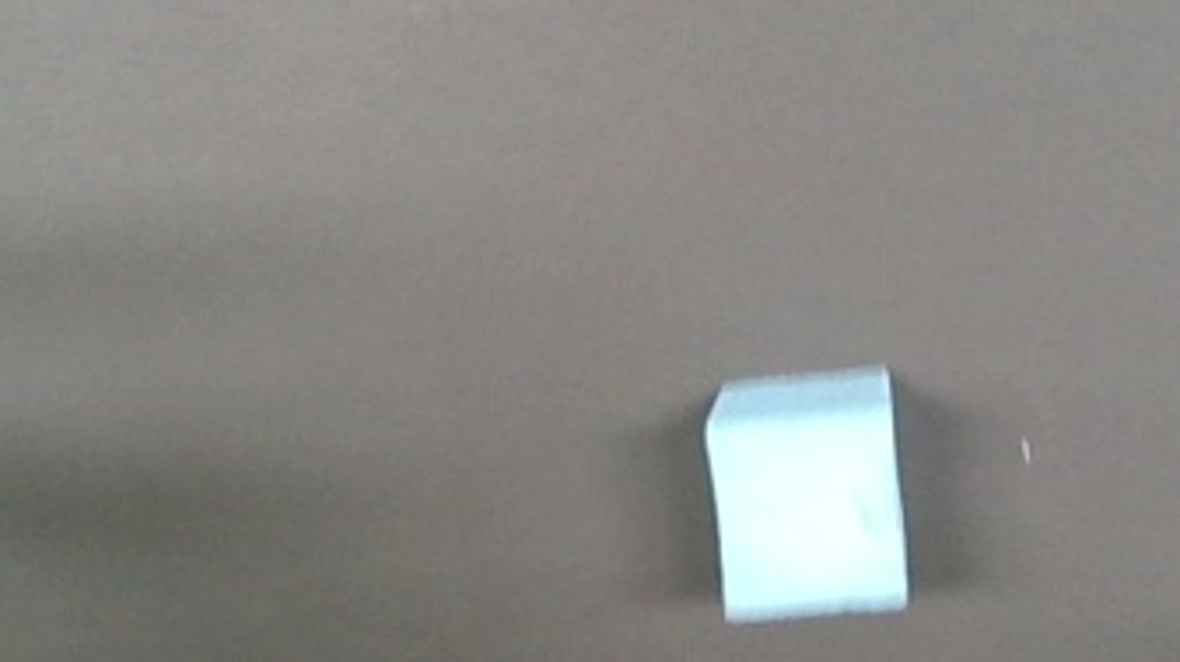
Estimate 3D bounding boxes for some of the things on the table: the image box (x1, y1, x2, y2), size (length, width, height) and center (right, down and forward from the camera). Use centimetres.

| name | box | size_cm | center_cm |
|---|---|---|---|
| light blue block | [707, 368, 910, 623] | [6.8, 5.7, 5.8] | [7.2, 5.1, 44.1] |

